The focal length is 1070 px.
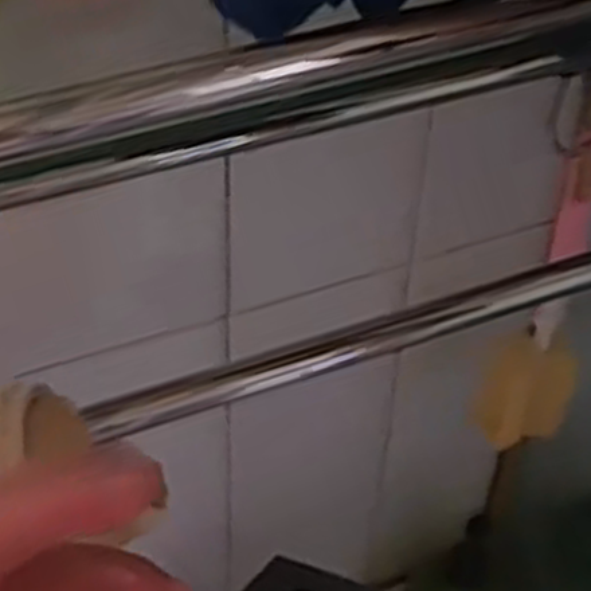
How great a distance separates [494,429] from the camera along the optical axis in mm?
694

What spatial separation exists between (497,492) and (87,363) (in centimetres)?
37.0

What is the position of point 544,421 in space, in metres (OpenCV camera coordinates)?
(0.154, 0.078, 0.692)

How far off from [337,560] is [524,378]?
0.822 ft

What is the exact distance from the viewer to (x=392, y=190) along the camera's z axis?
2.141ft

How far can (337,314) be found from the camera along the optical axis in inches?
27.21

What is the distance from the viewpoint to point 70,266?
24.12 inches

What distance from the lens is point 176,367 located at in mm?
661

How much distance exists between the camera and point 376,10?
357mm

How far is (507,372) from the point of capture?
68.9 cm

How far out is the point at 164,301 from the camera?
0.640 m

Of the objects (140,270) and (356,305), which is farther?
(356,305)

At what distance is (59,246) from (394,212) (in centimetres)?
20.3

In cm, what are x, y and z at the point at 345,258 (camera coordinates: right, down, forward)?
(3.1, -2.3, 67.4)

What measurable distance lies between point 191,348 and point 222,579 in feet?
0.791

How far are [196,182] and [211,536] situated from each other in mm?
306

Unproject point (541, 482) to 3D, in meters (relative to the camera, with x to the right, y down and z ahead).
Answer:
(0.187, 0.144, 0.850)

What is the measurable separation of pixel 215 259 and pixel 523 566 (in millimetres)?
394

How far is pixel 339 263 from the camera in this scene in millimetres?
676
